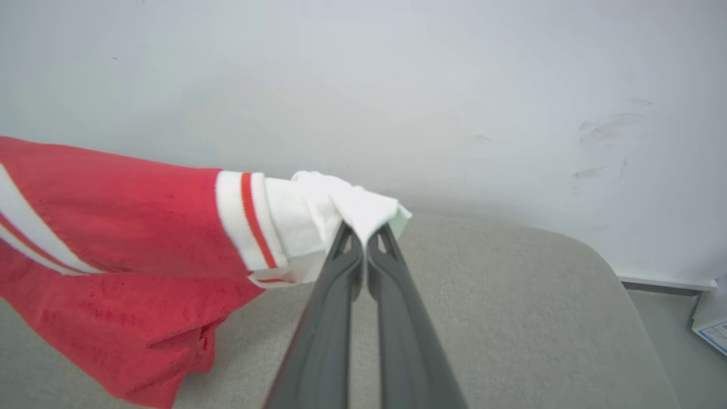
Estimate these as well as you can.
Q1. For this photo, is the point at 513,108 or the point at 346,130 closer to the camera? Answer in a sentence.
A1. Pretty sure it's the point at 513,108.

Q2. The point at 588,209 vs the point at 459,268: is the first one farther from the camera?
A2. Yes

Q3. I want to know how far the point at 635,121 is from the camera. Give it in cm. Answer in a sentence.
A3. I'd say 42.2 centimetres.

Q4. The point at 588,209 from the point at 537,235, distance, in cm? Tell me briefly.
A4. Roughly 23.6 centimetres.

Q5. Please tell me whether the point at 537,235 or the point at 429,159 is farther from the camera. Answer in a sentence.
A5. I think the point at 429,159.

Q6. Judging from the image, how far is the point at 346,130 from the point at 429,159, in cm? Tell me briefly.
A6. About 16.6 centimetres, straight-line.

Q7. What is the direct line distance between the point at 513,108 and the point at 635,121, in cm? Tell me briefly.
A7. Close to 19.7 centimetres.

